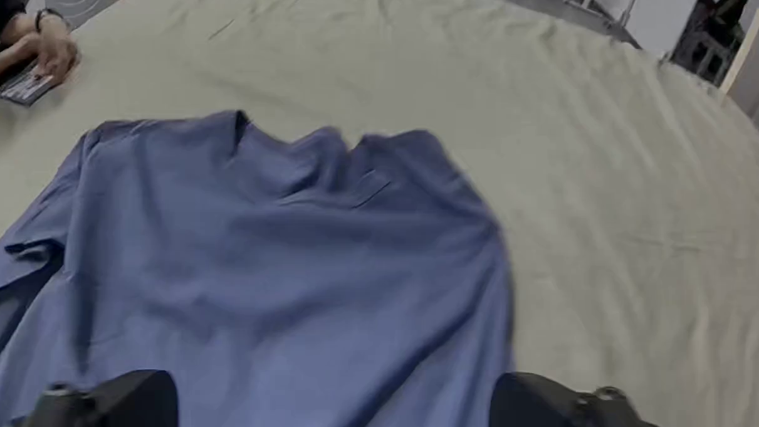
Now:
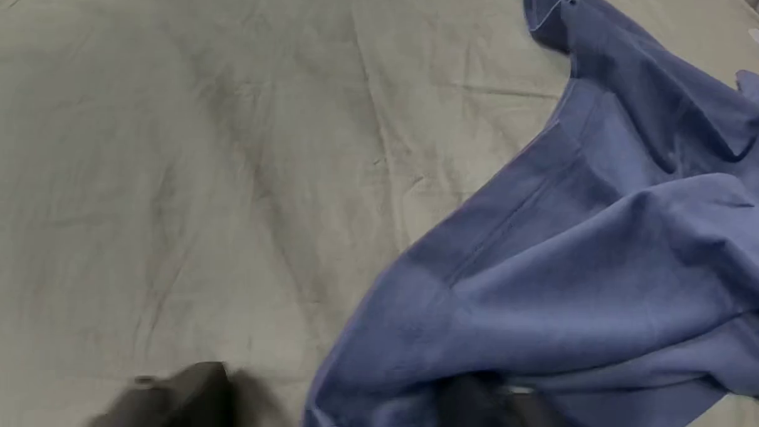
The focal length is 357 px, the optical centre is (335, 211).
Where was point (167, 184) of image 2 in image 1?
[517, 262]
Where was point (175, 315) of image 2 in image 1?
[538, 325]
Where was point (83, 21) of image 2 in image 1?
[368, 104]
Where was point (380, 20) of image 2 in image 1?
[579, 185]
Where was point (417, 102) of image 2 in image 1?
[603, 241]
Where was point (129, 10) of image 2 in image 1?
[415, 116]
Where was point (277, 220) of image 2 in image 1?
[568, 288]
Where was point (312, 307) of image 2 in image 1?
[585, 324]
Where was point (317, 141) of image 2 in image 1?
[573, 254]
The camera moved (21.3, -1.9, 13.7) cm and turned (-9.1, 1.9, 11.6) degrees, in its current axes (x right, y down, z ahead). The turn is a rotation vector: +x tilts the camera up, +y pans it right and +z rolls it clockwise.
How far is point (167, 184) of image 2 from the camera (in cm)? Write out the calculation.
Match in image 1: (517, 262)
Lens distortion: too large to triangulate
Depth ≈ 13.9 cm
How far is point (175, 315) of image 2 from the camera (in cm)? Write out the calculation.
Match in image 1: (538, 325)
Lens distortion: too large to triangulate
Depth ≈ 11.3 cm
